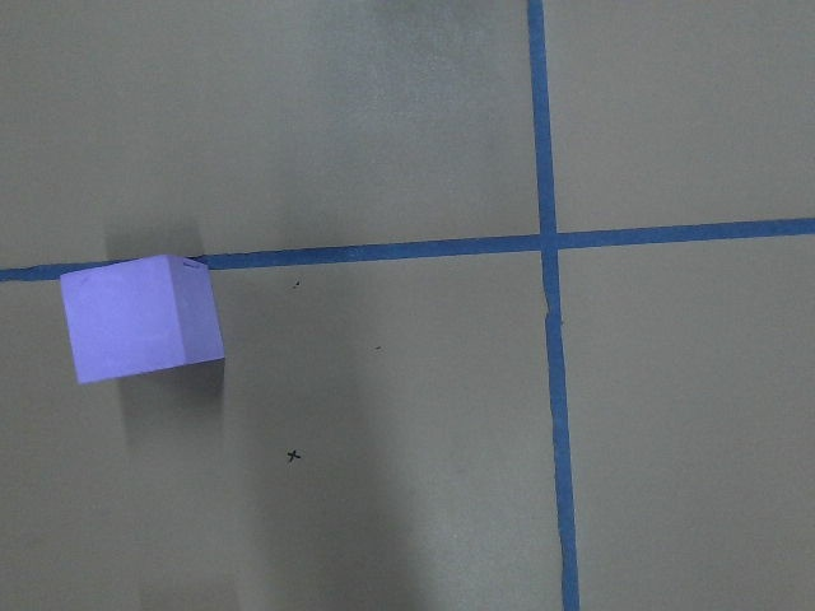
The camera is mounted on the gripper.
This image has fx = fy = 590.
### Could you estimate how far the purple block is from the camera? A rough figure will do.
31 cm

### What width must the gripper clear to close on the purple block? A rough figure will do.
8 cm

